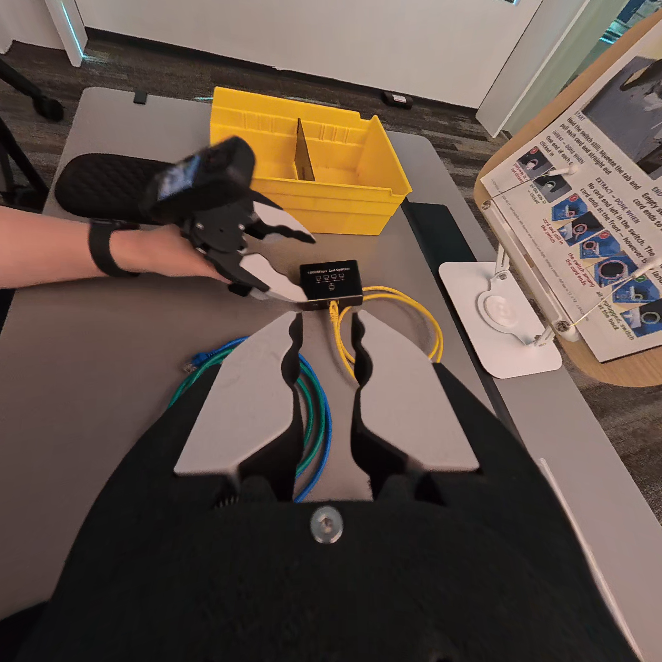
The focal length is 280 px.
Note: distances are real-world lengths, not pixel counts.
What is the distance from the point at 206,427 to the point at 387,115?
10.183 ft

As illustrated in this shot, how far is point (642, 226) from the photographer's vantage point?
0.272 meters

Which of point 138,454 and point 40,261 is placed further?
point 40,261

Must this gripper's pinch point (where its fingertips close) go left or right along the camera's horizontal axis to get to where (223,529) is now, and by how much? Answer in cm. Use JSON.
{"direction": "left", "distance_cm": 1.8}

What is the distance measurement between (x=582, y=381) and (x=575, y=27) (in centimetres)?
292.5

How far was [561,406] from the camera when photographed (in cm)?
42.8

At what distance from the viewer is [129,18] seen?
1862 millimetres

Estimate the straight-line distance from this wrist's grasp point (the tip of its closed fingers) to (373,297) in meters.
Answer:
0.290

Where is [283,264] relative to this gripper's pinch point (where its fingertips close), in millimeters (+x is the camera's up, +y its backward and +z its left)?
(95, -285, 71)

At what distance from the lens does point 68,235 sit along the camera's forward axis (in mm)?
291

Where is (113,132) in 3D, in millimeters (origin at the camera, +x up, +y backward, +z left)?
(341, -478, 373)

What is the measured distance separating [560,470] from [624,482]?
105 mm

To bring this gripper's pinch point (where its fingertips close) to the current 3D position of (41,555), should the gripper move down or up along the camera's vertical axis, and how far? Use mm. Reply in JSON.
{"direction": "down", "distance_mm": 190}

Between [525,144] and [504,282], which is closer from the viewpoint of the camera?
[525,144]

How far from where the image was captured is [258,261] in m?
0.300

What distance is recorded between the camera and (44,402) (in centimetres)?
27.6

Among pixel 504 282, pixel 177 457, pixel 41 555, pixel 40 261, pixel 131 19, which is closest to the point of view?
pixel 177 457

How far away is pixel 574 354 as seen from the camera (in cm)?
30.3

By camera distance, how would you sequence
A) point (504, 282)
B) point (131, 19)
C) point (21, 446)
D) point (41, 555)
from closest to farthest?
1. point (41, 555)
2. point (21, 446)
3. point (504, 282)
4. point (131, 19)

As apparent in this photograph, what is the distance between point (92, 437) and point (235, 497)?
302 mm

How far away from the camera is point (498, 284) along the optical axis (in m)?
0.517

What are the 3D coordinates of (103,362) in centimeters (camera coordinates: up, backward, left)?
(-3.4, -30.6, 25.1)

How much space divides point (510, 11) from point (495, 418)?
12.228 ft

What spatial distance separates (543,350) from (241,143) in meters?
0.529

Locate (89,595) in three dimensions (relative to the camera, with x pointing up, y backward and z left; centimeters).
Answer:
(-4.3, -4.5, 3.9)

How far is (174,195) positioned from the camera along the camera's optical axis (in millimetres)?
224

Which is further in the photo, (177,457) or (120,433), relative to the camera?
(120,433)
